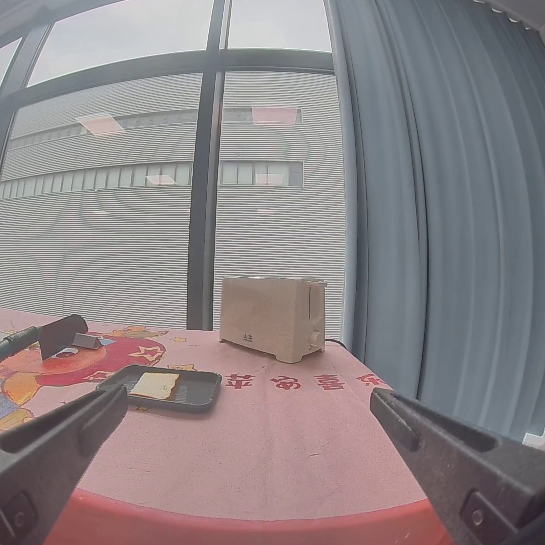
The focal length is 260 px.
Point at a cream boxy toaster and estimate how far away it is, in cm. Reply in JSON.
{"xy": [275, 317], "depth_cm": 50.4}
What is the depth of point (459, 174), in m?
0.840
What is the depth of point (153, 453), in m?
0.203
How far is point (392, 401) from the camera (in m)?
0.087
